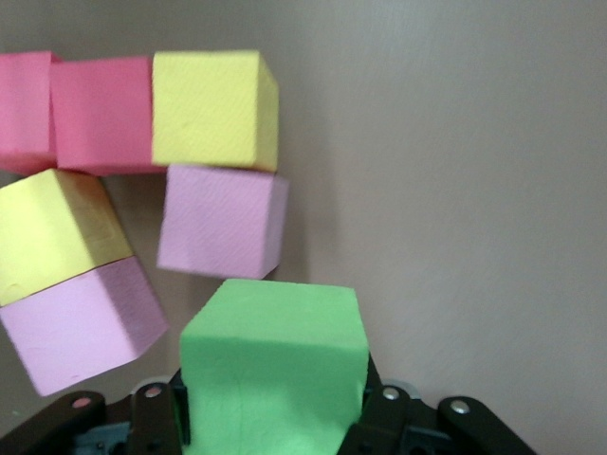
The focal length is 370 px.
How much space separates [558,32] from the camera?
235mm

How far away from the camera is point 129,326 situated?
22.3 cm

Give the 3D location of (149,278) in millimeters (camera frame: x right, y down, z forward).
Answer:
(-118, 35, 274)

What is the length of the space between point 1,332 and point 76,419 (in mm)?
266

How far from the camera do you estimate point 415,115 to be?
24.7cm

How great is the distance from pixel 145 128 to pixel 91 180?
0.079 meters

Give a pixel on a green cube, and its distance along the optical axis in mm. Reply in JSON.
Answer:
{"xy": [275, 365], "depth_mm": 115}

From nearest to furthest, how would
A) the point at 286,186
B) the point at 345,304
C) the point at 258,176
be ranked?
the point at 345,304 → the point at 258,176 → the point at 286,186

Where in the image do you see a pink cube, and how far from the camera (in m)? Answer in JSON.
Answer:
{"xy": [223, 220], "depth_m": 0.207}

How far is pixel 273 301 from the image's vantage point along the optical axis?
146 millimetres

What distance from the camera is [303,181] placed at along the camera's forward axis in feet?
0.846

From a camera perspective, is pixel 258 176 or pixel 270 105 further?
pixel 270 105

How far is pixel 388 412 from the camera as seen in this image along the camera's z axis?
105 millimetres

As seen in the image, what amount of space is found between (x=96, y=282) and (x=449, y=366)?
238 mm

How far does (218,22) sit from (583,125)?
0.255 metres

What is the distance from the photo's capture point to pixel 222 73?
0.639 ft

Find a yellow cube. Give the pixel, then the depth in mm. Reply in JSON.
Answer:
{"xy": [213, 106], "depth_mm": 198}

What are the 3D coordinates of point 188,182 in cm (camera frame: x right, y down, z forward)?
(-6.6, -2.8, 20.6)

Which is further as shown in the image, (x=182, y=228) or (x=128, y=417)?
(x=182, y=228)

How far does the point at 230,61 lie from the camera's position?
0.193 m
